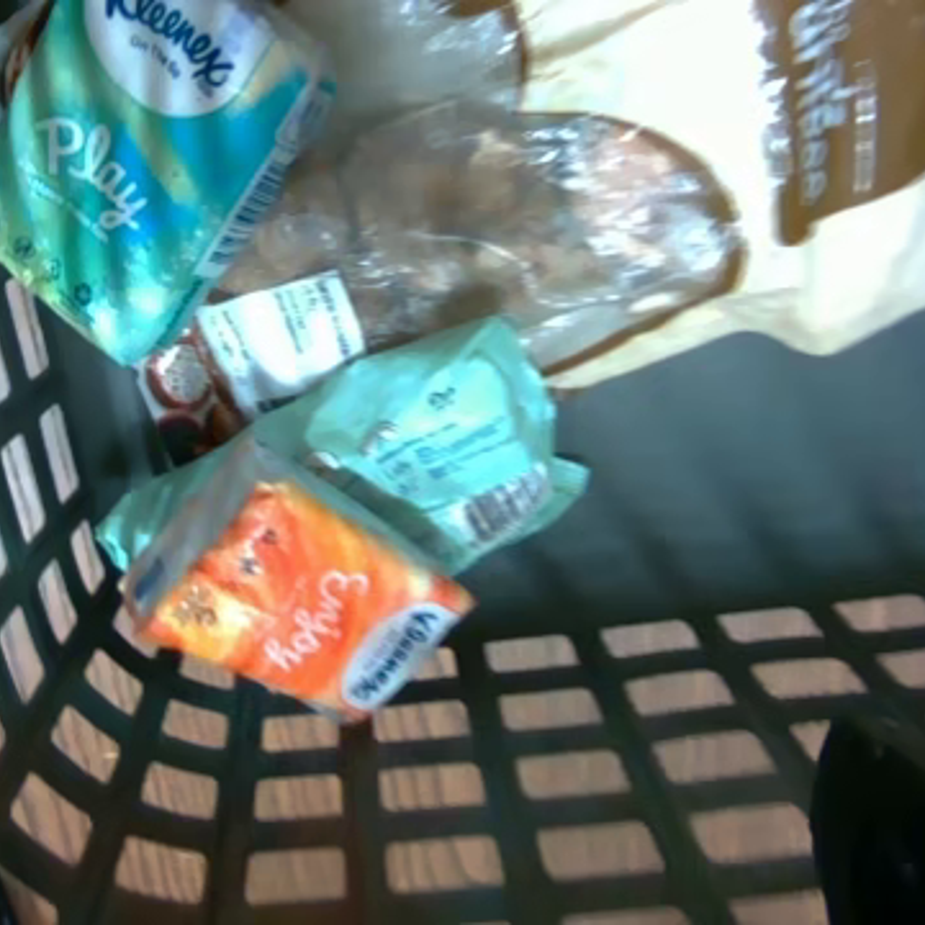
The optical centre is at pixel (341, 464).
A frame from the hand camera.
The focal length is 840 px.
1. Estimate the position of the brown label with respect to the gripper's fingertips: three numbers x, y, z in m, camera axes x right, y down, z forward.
(0.126, -0.122, 0.094)
